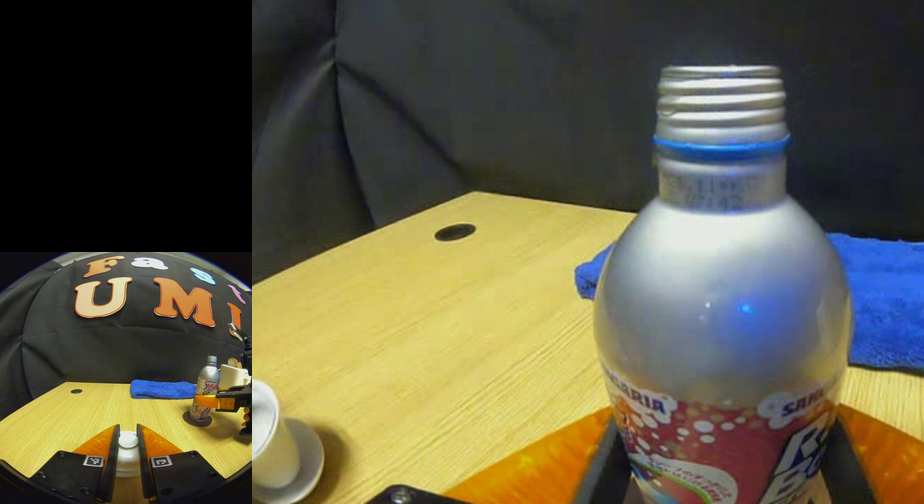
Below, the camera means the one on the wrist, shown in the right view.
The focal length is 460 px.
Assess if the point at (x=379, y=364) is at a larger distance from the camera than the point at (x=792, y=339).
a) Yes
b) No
a)
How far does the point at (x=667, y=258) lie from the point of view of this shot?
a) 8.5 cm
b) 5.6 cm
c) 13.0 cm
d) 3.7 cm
a)
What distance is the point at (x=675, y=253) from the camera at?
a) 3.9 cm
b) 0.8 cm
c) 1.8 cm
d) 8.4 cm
d)
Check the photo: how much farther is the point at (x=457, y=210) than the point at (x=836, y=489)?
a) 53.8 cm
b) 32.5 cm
a)
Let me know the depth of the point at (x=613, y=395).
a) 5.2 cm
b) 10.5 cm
b)
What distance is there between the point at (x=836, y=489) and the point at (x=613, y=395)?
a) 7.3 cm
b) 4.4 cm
a)
